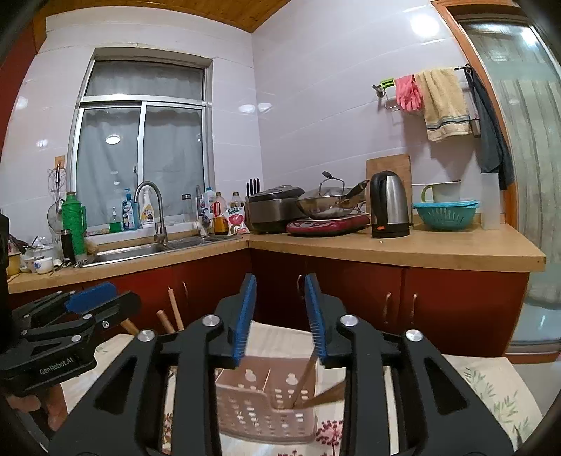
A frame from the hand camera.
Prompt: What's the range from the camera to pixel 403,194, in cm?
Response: Approx. 67.1 centimetres

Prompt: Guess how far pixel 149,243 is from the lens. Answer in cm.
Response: Approx. 118.4 centimetres

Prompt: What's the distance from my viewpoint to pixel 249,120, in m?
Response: Approx. 1.704 metres

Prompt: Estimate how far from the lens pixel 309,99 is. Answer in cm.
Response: Approx. 132.0 centimetres

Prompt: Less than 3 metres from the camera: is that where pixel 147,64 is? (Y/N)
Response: Y

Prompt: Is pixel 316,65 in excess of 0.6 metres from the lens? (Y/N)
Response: Y

